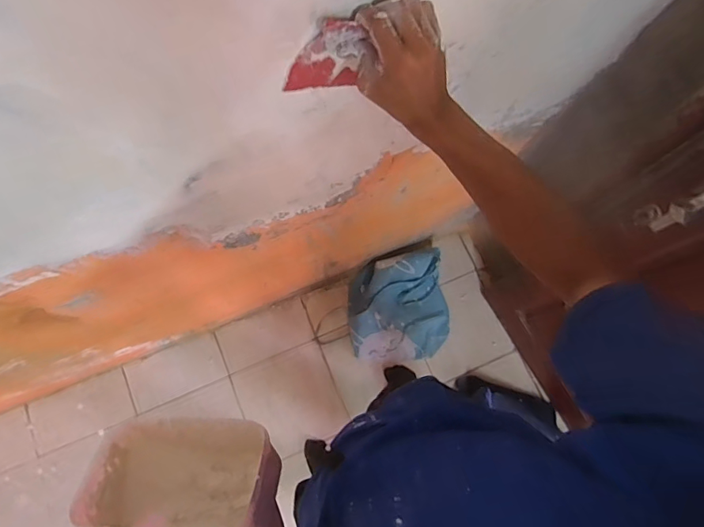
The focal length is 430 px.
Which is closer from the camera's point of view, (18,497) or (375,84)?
(375,84)

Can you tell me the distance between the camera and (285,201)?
2.468ft

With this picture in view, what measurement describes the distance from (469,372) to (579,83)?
0.979 m

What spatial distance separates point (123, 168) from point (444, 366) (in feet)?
4.123

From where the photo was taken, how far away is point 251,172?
60.5 centimetres

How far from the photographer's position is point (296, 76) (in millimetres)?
456

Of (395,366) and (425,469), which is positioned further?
(395,366)

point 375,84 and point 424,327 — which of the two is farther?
point 424,327

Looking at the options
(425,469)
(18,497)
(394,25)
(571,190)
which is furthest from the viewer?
(18,497)

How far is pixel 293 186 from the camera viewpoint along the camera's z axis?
0.700 m

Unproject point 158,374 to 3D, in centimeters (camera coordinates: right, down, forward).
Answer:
(-63.3, 36.3, 141.9)

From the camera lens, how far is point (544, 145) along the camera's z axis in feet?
3.418

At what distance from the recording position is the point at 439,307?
150.5cm

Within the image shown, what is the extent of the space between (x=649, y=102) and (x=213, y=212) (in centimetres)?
79.5

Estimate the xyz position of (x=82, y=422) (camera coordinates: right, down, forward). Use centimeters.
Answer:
(-86.6, 51.1, 139.0)

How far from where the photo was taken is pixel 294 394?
1452mm

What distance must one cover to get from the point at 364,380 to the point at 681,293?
909 mm

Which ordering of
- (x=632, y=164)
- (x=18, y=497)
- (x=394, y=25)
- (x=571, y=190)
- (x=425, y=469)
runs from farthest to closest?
(x=18, y=497), (x=571, y=190), (x=632, y=164), (x=425, y=469), (x=394, y=25)

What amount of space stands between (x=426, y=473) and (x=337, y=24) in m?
0.432

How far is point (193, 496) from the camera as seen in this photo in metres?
0.472

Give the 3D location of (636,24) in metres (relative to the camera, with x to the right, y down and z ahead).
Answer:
(0.455, -0.383, 0.694)

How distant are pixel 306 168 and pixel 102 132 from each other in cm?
30.5

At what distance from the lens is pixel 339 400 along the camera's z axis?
4.757 ft
